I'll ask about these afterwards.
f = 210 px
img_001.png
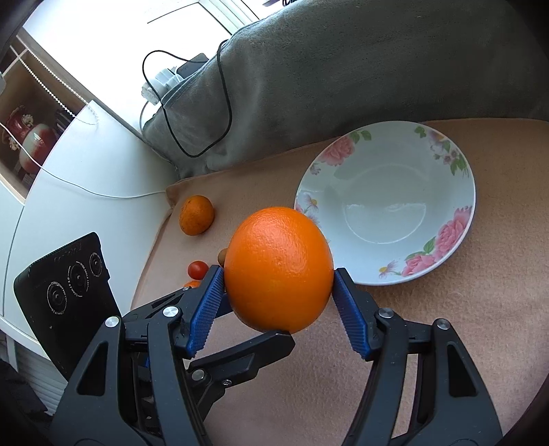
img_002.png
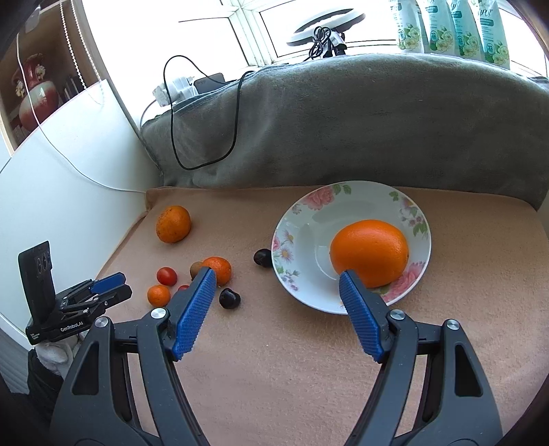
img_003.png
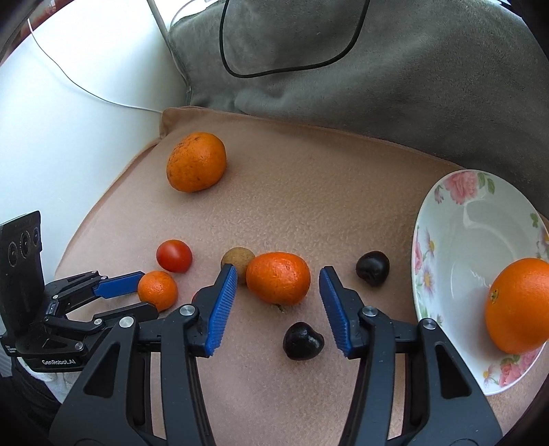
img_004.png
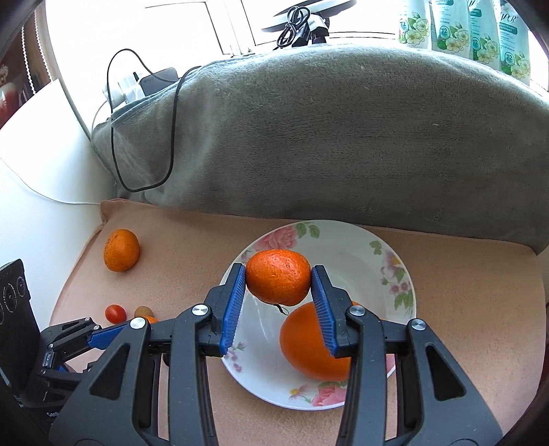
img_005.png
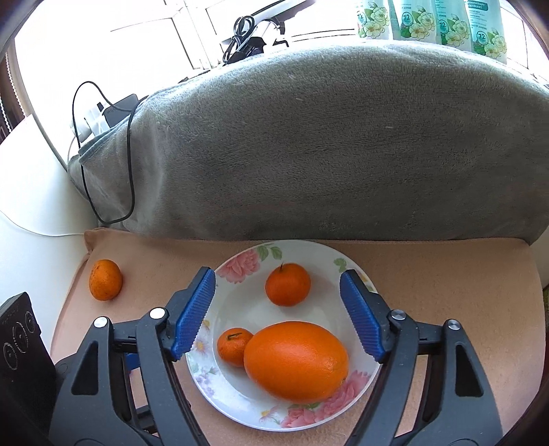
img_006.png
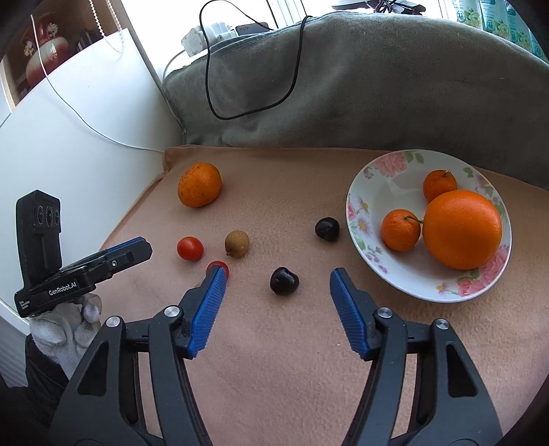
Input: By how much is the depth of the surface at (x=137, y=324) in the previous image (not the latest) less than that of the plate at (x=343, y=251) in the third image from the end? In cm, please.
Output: 13.6
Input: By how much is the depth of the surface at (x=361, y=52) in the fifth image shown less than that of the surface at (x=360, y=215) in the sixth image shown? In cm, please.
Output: 9.9
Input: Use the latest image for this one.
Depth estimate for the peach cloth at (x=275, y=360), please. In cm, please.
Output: 14.2
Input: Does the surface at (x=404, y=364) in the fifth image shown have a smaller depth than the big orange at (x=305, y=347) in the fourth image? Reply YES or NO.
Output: YES
